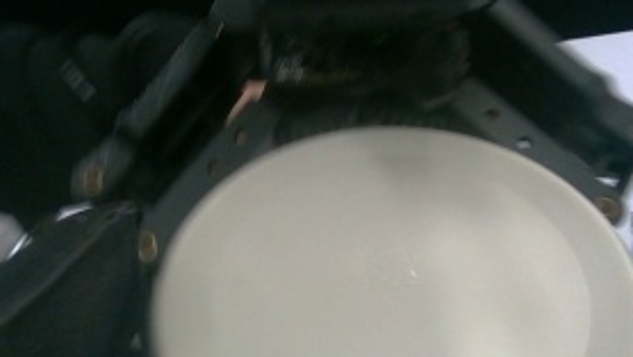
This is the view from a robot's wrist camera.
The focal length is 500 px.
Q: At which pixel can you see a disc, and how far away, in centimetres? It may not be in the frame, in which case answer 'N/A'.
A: (x=404, y=301), 7cm
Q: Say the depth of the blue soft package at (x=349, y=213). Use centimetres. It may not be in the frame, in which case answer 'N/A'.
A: N/A
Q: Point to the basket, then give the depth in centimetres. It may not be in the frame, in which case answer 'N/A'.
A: N/A
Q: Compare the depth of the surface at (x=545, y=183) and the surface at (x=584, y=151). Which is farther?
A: the surface at (x=584, y=151)
